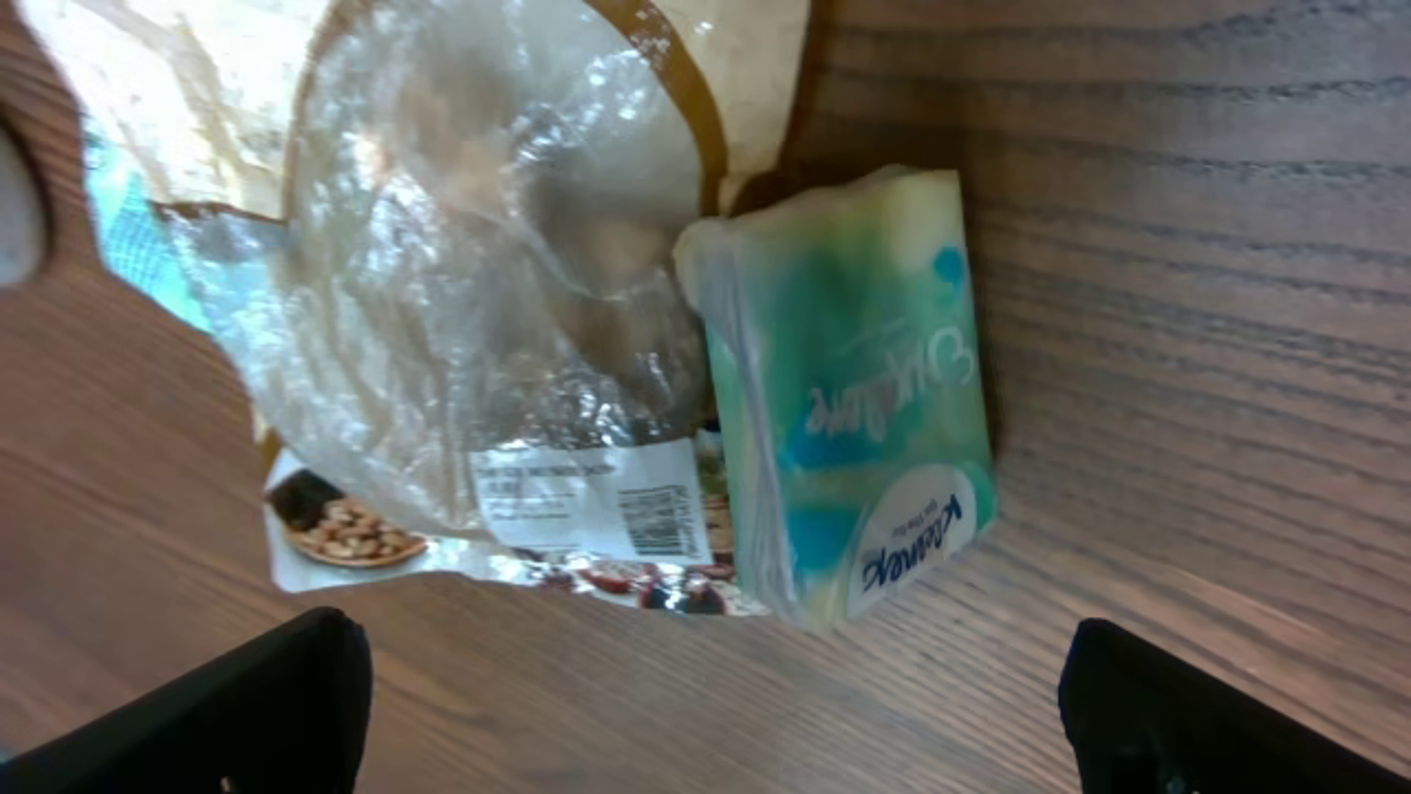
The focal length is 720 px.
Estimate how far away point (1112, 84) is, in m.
0.125
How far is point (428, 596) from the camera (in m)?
0.241
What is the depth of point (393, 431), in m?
0.152
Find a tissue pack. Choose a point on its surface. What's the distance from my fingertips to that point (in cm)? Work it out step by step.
Where the fingertips would meet: pixel (700, 652), depth ≈ 9.5 cm
Tissue pack: pixel (849, 398), depth ≈ 12.3 cm
Ahead = object depth − fingertip depth = 12.3 − 9.5 = 2.8 cm
Right of the fingertips ≈ 2.5 cm
Down from the fingertips ≈ -3.4 cm
Straight-line distance = √(ahead² + right² + down²) = √(2.8² + 2.5² + (-3.4)²) = 5.1 cm
